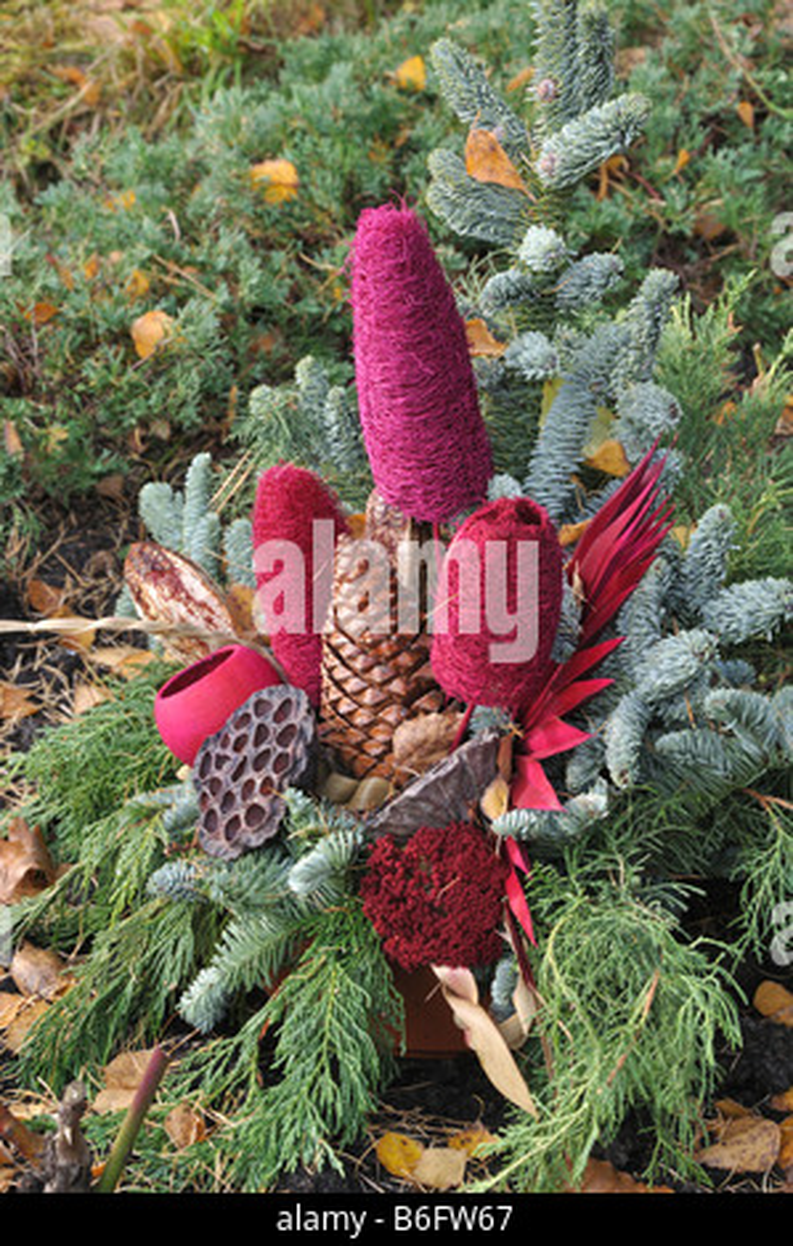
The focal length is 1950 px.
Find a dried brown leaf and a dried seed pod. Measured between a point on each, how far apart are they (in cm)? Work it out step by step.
Dried brown leaf: at (484, 1035), depth ≈ 100.3 cm
Dried seed pod: at (253, 770), depth ≈ 104.5 cm
Difference in the image plane ≈ 18.1 cm
Depth difference = 104.5 − 100.3 = 4.2 cm
Distance = √(difference in the image plane² + depth difference²) = √(18.1² + 4.2²) = 18.6 cm
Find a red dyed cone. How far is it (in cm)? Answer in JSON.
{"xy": [415, 372], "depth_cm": 99.9}
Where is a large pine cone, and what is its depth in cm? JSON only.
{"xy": [375, 650], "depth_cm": 105.1}
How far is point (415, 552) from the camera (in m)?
1.069
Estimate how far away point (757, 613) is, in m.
1.037
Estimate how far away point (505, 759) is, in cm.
101.8
